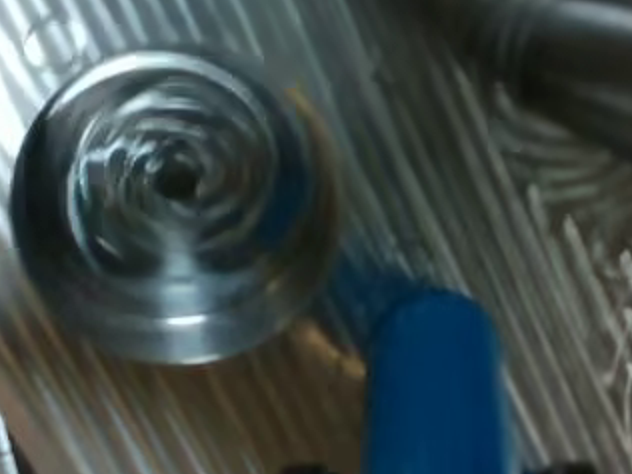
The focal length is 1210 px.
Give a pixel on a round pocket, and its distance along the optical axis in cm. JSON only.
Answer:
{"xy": [171, 207], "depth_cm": 15.9}

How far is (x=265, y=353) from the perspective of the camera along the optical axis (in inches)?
6.32

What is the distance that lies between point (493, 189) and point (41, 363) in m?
0.062

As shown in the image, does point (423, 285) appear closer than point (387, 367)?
No

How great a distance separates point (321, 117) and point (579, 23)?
0.034 meters

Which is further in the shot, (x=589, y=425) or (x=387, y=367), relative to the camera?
(x=589, y=425)

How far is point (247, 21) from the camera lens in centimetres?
14.9

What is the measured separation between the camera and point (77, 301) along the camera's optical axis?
15.6 centimetres

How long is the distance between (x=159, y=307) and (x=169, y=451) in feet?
0.064

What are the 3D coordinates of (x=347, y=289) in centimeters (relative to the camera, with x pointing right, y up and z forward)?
(0.4, -0.7, 16.0)

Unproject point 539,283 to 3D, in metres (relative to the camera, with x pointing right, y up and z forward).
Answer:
(0.030, -0.006, 0.164)

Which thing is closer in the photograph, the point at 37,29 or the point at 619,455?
the point at 37,29

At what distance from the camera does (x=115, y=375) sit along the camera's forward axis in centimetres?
15.9

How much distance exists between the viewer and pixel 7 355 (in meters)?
0.156

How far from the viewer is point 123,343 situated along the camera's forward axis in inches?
6.22

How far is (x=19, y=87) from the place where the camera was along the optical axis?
0.147 meters

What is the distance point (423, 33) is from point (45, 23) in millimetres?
46

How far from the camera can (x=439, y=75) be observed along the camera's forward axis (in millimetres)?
154
